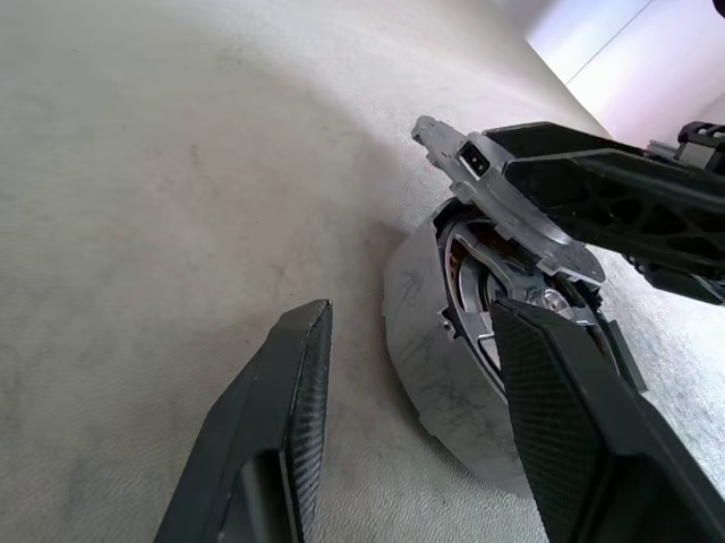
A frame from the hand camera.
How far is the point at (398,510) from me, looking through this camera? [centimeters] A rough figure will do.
10 cm
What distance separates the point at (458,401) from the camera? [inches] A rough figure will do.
4 in
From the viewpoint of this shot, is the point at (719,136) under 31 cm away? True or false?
True
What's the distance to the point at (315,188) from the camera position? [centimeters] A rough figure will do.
16 cm
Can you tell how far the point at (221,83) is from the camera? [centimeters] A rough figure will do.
17 cm
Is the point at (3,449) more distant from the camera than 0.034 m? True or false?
True
